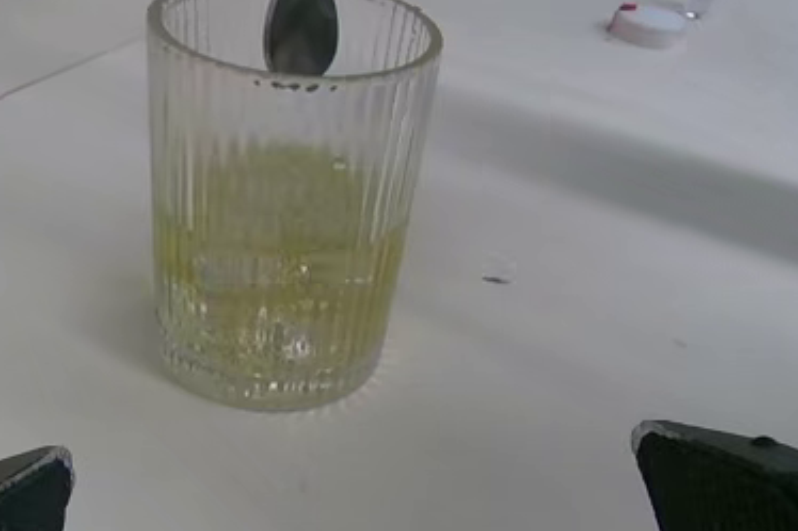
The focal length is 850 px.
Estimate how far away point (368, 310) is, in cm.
23.4
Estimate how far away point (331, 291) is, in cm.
22.1
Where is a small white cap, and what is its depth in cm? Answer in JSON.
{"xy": [641, 24], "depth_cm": 45.6}
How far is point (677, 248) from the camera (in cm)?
30.6
